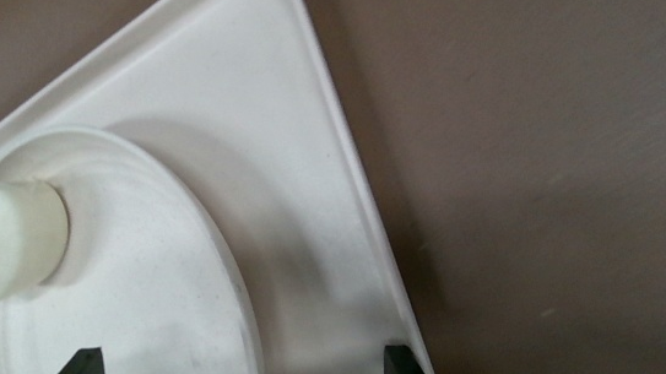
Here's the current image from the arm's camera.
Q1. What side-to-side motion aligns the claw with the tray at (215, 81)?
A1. Left 0.6in

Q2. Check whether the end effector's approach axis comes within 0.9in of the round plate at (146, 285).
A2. No

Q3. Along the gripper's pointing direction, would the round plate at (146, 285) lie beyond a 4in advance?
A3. No

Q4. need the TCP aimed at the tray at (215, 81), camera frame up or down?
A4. Up

